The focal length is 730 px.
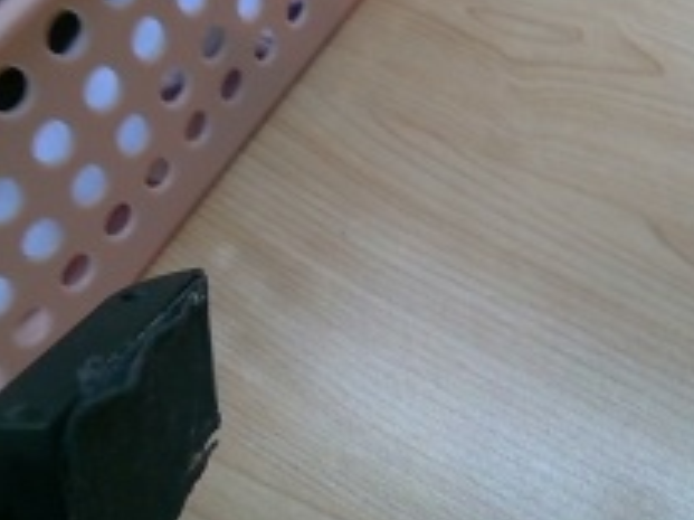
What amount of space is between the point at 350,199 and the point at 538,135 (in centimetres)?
5.4

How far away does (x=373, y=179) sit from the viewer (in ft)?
0.651

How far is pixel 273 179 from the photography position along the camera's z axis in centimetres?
20.4

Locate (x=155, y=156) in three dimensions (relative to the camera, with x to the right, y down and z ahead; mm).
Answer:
(-44, -25, 179)

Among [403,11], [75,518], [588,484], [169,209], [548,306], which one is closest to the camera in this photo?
[75,518]

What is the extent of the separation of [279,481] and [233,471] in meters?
0.011

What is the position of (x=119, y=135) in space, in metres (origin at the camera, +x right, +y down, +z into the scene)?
(-0.049, -0.027, 0.166)

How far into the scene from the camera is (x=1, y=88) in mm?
139

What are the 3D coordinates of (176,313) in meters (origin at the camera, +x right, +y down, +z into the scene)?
(-0.019, 0.006, 0.088)

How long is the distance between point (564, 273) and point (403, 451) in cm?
5.8

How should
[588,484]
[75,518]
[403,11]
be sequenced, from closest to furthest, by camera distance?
[75,518]
[588,484]
[403,11]

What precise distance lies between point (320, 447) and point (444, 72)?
0.368 feet

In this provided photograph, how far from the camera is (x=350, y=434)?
0.549 feet

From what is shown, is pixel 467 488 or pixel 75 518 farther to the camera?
pixel 467 488

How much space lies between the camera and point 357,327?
0.179 meters

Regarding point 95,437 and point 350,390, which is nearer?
point 95,437

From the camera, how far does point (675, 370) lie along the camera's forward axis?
0.158 m

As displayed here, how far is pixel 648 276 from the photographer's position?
0.170 m

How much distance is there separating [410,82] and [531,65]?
35mm

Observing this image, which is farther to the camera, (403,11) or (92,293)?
(403,11)

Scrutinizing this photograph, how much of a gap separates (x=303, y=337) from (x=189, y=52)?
72 millimetres

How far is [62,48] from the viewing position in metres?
0.149

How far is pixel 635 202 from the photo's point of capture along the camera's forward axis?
179mm
